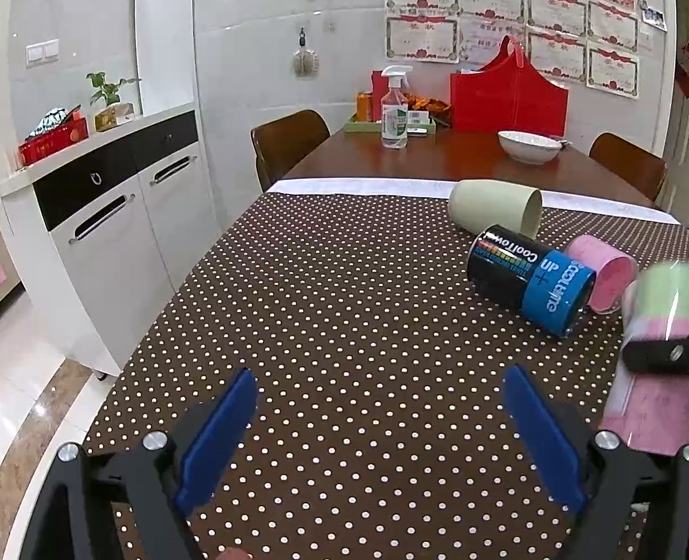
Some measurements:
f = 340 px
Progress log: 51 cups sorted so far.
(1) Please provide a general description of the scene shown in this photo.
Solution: The photo shows an indoor room with a long table, the near part of which is covered by a dark brown cloth with white dots. Several cylindrical containers lie on the cloth, while a spray bottle, a white bowl and a red container stand on the bare wooden part. A white cabinet with black drawers is on the left, and certificates are displayed on the far wall.
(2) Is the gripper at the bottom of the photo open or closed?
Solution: The gripper is open, with its two blue-padded fingers spread well apart.
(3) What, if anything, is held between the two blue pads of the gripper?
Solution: Nothing
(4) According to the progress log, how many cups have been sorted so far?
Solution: 51 cups
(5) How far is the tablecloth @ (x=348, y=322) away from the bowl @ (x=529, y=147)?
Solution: About 66.2 cm
